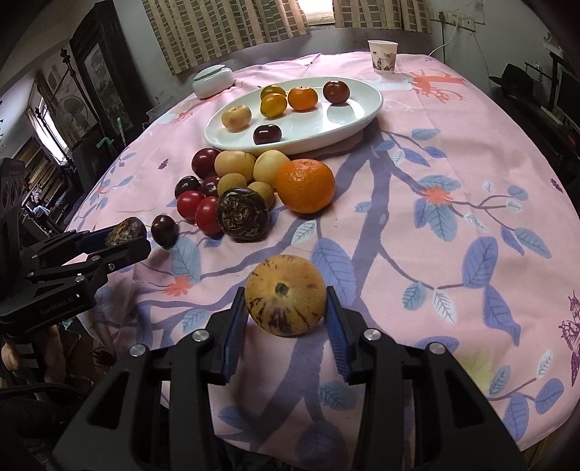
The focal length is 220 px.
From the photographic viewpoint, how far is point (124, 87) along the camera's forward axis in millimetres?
1038

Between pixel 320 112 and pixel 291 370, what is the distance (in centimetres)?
31.3

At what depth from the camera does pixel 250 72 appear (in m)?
0.632

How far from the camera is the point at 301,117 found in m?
0.290

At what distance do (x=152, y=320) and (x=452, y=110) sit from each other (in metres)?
0.439

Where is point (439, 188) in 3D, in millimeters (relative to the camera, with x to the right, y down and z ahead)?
(135, -43, 161)

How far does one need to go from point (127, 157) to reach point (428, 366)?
629 mm

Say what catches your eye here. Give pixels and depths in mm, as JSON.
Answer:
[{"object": "streaked yellow fruit", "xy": [285, 295], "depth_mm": 99}]

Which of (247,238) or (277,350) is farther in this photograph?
(247,238)

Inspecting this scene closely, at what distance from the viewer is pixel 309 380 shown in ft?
0.296

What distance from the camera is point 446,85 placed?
27.8 centimetres

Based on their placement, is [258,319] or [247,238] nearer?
[258,319]

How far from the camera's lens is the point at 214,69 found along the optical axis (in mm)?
513

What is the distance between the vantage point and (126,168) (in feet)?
1.294

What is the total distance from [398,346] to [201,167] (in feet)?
0.808

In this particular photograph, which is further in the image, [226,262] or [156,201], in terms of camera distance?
[156,201]

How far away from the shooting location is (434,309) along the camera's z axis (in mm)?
109

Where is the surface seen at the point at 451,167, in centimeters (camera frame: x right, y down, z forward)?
(16.6, -7.0, 17.2)
